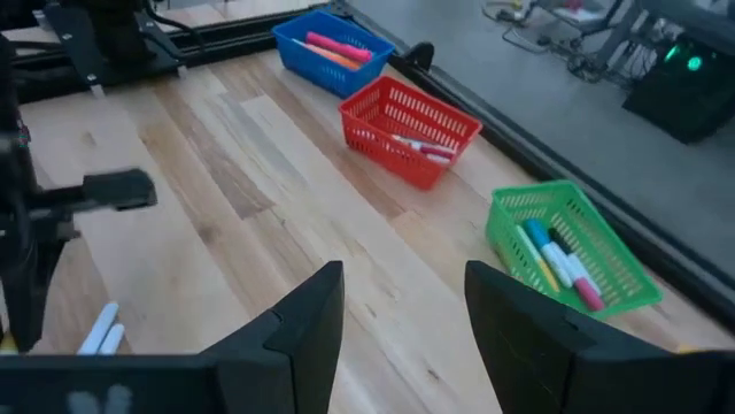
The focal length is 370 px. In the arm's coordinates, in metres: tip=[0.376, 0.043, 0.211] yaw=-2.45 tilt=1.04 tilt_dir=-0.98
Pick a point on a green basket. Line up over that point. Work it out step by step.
Green basket: pixel (552, 201)
Spot straight below the gripper: below the picture
Gap right in the picture ≈ 0.243 m
Gap up in the picture ≈ 0.223 m
Picture right, in the arm's axes = (cos(yaw), sin(yaw)) = (cos(-2.45), sin(-2.45)) = (-0.770, -0.638)
Picture up, in the arm's axes = (-sin(yaw), cos(yaw)) = (0.638, -0.770)
Move = gap right × picture right + gap up × picture up = 0.243 × (-0.770, -0.638) + 0.223 × (0.638, -0.770) = (-0.045, -0.327) m
Target = tip + move = (0.376, 0.043) + (-0.045, -0.327) = (0.331, -0.284) m
Distance to move = √((-0.045)² + (-0.327)²) = 0.330 m
Lined up before the move (within 0.02 m)? 0.330 ≥ 0.02, so no
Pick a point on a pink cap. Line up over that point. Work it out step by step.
Pink cap: pixel (590, 298)
Spot straight below the gripper: below the picture
Gap right in the picture ≈ 0.258 m
Gap up in the picture ≈ 0.111 m
Picture right, in the arm's axes = (cos(yaw), sin(yaw)) = (cos(-2.45), sin(-2.45)) = (-0.770, -0.638)
Picture up, in the arm's axes = (-sin(yaw), cos(yaw)) = (0.638, -0.770)
Move = gap right × picture right + gap up × picture up = 0.258 × (-0.770, -0.638) + 0.111 × (0.638, -0.770) = (-0.128, -0.250) m
Target = tip + move = (0.376, 0.043) + (-0.128, -0.250) = (0.248, -0.207) m
Distance to move = √((-0.128)² + (-0.250)²) = 0.281 m
Lined up before the move (within 0.02 m)? 0.281 ≥ 0.02, so no
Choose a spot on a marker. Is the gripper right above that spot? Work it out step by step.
Marker: pixel (534, 229)
Spot straight below the gripper: below the picture
Gap right in the picture ≈ 0.222 m
Gap up in the picture ≈ 0.195 m
Picture right, in the arm's axes = (cos(yaw), sin(yaw)) = (cos(-2.45), sin(-2.45)) = (-0.770, -0.638)
Picture up, in the arm's axes = (-sin(yaw), cos(yaw)) = (0.638, -0.770)
Move = gap right × picture right + gap up × picture up = 0.222 × (-0.770, -0.638) + 0.195 × (0.638, -0.770) = (-0.047, -0.292) m
Target = tip + move = (0.376, 0.043) + (-0.047, -0.292) = (0.329, -0.249) m
Distance to move = √((-0.047)² + (-0.292)²) = 0.296 m
Lined up (within 0.02 m)? 0.296 ≥ 0.02, so no
